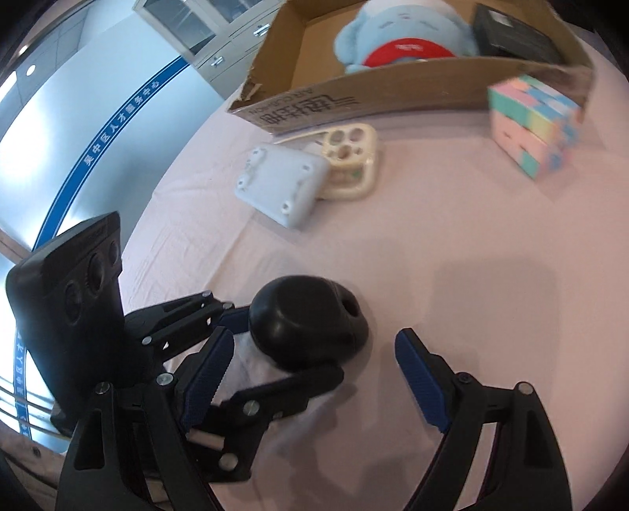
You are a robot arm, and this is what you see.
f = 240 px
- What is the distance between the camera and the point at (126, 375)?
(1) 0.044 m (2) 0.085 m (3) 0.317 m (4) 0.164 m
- 2
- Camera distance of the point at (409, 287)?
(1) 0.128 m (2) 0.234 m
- 1
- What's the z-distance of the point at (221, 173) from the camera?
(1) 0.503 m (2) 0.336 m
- 2
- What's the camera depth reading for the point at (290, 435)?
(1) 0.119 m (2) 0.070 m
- 1
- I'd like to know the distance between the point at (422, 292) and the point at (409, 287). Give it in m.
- 0.009 m.
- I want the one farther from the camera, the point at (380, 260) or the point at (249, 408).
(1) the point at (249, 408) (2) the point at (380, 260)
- 2
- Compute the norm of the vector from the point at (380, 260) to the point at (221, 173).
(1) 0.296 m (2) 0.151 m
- 1
